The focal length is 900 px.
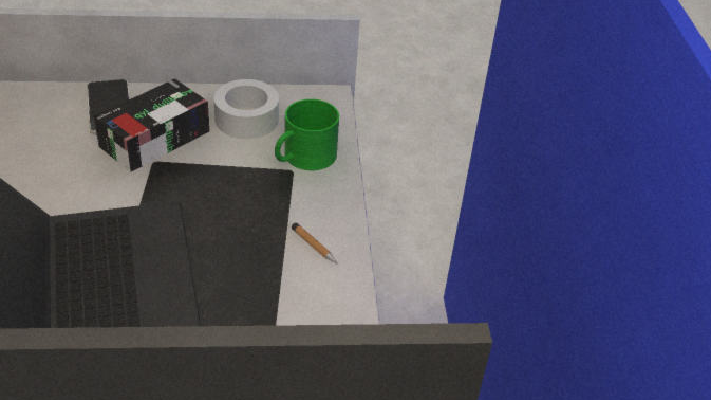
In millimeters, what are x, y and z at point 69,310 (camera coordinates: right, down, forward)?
(-402, 155, 1254)

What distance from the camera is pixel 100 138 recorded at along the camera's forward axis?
1527 mm

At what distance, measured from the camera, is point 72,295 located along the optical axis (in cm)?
127.3

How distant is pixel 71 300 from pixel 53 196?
25.0 cm

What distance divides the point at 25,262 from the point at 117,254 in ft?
0.442

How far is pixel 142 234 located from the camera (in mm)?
1376

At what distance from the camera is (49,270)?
51.40 inches

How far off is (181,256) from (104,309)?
14.5 cm

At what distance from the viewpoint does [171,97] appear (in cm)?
155.7

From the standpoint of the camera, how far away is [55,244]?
1.346 m

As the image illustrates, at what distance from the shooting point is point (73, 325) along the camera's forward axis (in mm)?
1233

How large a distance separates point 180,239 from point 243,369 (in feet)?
2.346

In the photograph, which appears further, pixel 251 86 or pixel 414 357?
pixel 251 86

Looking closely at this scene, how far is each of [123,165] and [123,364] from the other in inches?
35.01

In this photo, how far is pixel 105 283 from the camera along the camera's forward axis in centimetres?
129.5

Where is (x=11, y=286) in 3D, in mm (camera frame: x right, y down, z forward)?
(-462, 115, 1198)

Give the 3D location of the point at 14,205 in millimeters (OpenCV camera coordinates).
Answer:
(-502, 9, 1317)

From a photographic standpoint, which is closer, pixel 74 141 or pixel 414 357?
pixel 414 357

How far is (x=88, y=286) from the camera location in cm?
128.9

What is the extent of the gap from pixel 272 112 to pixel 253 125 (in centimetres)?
4.1
